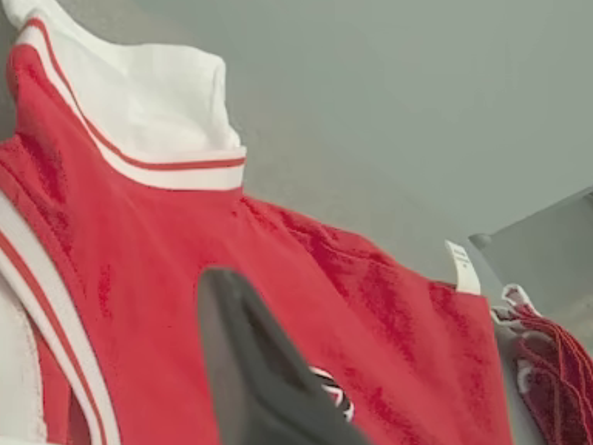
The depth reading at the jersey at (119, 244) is two hundred fifty-nine millimetres.
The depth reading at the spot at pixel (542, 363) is six hundred fifteen millimetres.
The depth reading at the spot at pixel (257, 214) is three hundred seventy-eight millimetres.
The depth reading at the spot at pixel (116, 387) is two hundred forty-three millimetres.
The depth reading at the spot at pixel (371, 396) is three hundred eighty millimetres.
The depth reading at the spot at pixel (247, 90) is five hundred seventeen millimetres.
